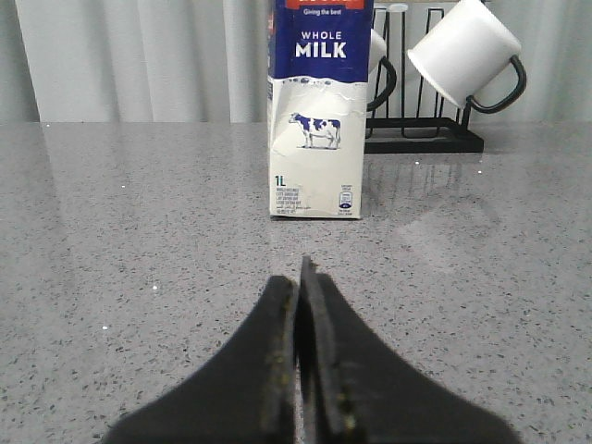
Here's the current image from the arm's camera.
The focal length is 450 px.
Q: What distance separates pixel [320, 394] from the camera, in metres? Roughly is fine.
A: approx. 0.07 metres
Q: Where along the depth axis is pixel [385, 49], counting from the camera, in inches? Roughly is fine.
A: approx. 19 inches
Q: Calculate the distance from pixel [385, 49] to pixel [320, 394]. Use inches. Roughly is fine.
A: approx. 18 inches
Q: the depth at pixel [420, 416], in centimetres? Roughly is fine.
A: approx. 6 centimetres
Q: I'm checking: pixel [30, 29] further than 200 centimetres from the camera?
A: nope
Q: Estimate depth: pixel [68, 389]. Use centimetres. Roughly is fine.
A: approx. 21 centimetres
